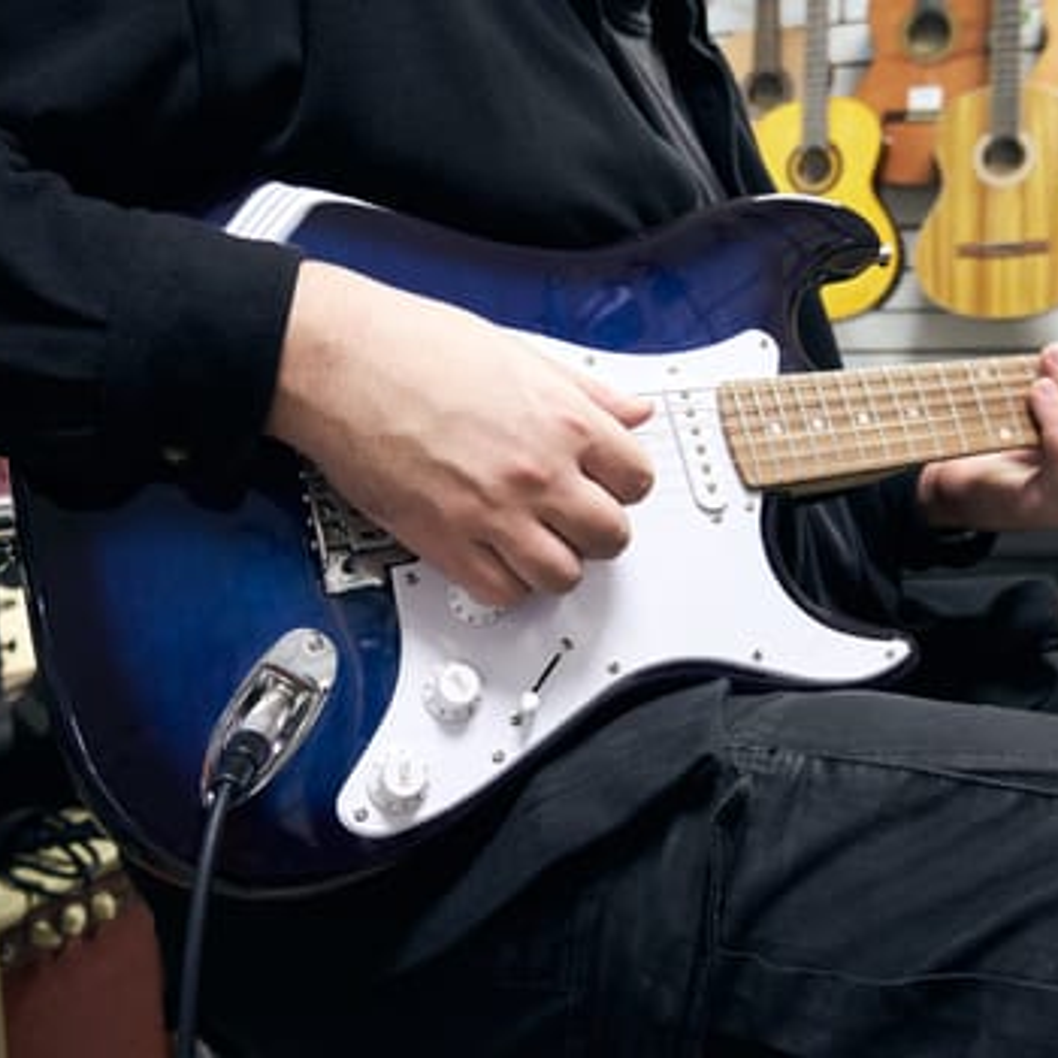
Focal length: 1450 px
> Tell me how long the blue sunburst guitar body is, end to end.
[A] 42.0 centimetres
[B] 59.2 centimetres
[A] 42.0 centimetres
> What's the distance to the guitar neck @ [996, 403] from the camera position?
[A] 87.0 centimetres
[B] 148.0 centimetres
[A] 87.0 centimetres
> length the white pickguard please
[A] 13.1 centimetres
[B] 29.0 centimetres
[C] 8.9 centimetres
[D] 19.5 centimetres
[B] 29.0 centimetres
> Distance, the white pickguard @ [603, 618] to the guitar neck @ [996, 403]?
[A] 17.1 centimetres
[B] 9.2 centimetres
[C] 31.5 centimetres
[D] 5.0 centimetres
[C] 31.5 centimetres
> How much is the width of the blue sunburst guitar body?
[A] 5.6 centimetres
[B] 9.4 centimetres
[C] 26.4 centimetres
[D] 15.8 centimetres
[C] 26.4 centimetres
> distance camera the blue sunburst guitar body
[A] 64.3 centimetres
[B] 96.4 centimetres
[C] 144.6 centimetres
[A] 64.3 centimetres
